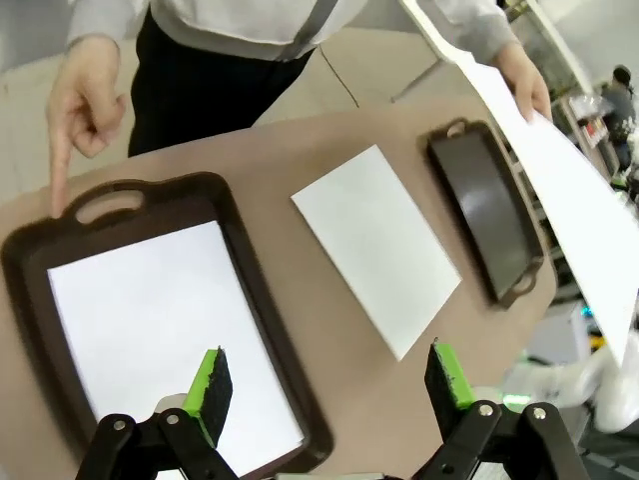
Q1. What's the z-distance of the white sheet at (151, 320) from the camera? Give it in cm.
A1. 36.5 cm.

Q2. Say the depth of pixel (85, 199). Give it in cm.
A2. 33.1 cm.

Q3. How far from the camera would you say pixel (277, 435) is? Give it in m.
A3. 0.407 m.

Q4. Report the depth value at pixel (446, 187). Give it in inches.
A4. 27.4 in.

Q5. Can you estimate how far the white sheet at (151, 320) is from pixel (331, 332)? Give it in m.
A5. 0.239 m.

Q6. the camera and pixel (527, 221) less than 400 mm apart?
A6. Nope.

